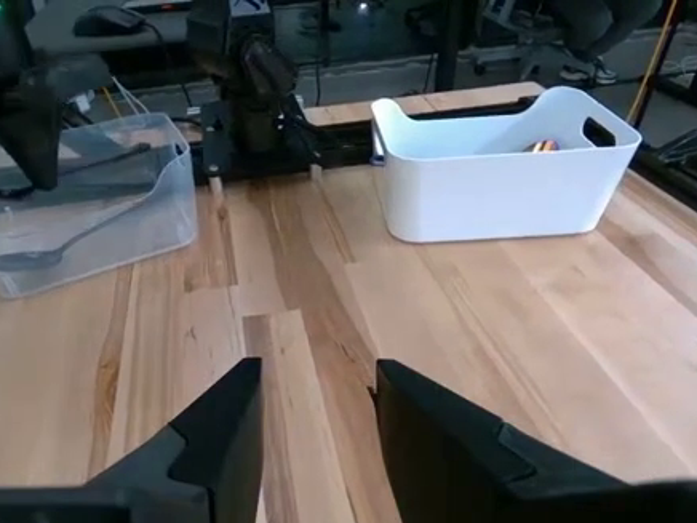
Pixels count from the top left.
Q1. How far forward of the tool tip is the grey spoon located at [40, 258], along the tool axis? A rough figure will do.
A1. In the pointing direction, the distance still to close between the jaws and the grey spoon located at [40, 258] is 306 mm.

